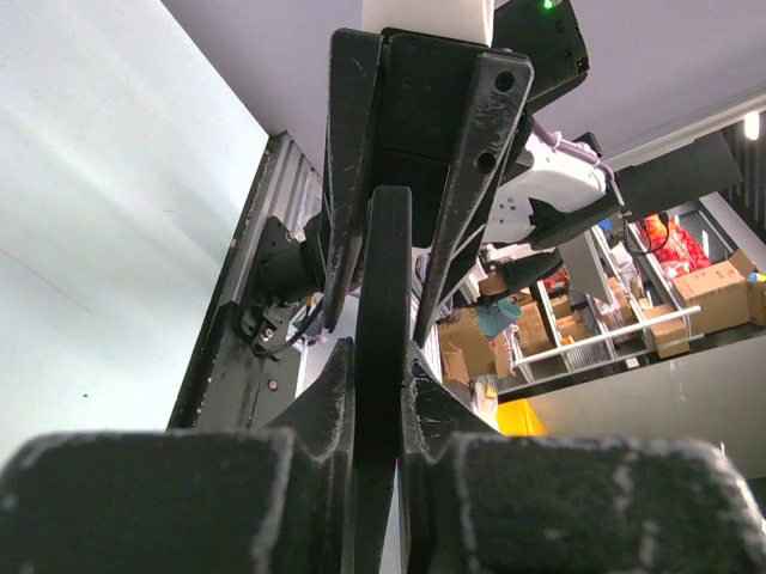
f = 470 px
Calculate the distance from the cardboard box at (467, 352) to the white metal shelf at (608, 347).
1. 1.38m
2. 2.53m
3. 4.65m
1. 1.38m
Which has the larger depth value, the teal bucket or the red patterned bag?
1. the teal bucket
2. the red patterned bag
2. the red patterned bag
